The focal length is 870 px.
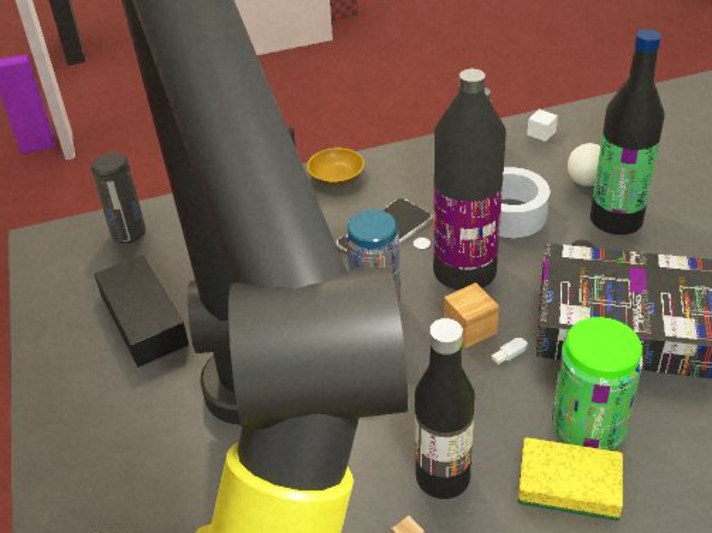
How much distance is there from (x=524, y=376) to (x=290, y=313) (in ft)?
2.204

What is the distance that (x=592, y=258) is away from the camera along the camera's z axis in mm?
1144

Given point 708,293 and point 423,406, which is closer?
point 423,406

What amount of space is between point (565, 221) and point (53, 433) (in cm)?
76.1

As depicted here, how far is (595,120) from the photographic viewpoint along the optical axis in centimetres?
148.2

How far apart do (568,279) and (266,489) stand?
724mm

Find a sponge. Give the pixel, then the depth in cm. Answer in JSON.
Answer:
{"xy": [571, 478], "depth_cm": 93.6}

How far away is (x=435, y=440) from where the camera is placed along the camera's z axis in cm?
89.1

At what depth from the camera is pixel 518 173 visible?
130.2 cm

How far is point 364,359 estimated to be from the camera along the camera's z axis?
1.490 ft

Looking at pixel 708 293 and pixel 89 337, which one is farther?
pixel 89 337

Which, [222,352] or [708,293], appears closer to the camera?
[222,352]

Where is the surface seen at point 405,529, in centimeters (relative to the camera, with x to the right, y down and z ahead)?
(5.0, 26.7, 90.7)

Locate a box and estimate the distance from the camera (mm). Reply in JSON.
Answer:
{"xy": [142, 310], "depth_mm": 1132}

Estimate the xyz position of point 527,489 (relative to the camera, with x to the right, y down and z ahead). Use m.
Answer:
(0.179, 0.233, 0.929)

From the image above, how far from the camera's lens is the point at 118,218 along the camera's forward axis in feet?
4.143

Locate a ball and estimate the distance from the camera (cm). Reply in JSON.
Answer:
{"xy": [583, 164], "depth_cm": 130.4}

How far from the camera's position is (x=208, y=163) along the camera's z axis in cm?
50.5

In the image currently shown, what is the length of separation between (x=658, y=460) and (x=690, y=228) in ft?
1.373

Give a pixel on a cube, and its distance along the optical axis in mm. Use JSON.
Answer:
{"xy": [473, 313], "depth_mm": 1091}

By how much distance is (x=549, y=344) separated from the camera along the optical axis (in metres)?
1.077
